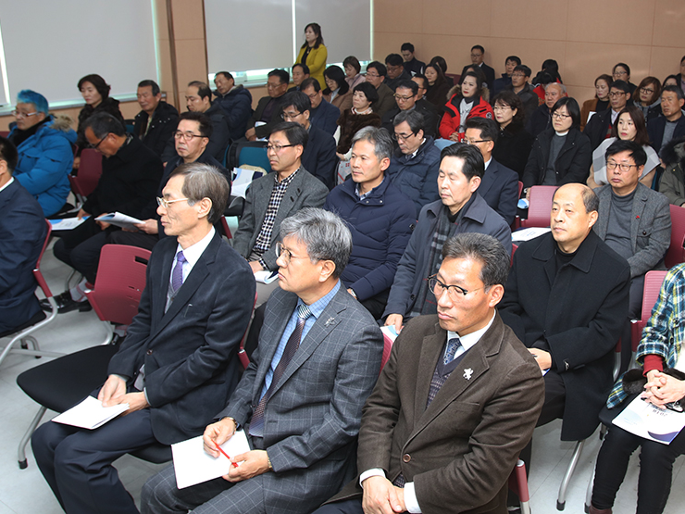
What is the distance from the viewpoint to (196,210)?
8.74 feet

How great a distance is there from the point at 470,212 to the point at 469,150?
327 millimetres

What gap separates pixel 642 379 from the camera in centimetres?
260

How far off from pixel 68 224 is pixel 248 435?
288 centimetres

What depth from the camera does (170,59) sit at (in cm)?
931

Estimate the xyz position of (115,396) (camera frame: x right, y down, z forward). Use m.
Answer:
(-0.91, 0.56, 2.58)

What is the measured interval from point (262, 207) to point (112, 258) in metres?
1.11

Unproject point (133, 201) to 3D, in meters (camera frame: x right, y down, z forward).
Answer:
(-1.47, -0.39, 4.53)

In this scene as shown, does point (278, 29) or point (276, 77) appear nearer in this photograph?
point (276, 77)

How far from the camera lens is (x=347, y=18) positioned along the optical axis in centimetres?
1202

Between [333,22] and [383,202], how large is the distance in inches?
359

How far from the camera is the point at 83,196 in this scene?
230 inches

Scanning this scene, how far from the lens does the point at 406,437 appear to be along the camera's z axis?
207 cm

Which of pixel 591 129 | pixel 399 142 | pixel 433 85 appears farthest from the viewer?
pixel 433 85

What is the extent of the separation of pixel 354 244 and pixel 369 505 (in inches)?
71.4

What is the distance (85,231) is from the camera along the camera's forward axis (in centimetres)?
458

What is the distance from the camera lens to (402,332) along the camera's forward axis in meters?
2.22

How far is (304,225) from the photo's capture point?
2287 millimetres

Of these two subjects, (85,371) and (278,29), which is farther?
(278,29)

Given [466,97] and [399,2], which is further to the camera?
[399,2]

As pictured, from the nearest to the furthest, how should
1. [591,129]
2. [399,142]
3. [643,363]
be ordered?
[643,363]
[399,142]
[591,129]

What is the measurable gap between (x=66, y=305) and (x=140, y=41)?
5494 mm

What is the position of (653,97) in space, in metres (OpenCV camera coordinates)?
(3.51, -1.79, 7.18)
